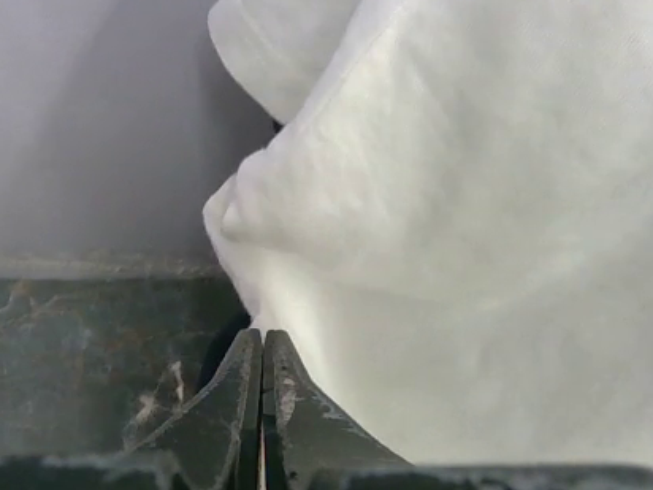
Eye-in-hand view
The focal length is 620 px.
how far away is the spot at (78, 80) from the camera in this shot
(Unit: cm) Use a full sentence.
The spot at (78, 80) appears at a camera distance of 25.6 cm.
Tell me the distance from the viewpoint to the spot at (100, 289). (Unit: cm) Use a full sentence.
The distance between the lens and the spot at (100, 289) is 37.8 cm.
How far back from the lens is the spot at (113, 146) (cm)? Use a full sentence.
In this image, the depth of the spot at (113, 146) is roughly 29.5 cm.
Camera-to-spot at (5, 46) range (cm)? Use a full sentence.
In camera coordinates, the spot at (5, 46) has a depth of 23.4 cm.
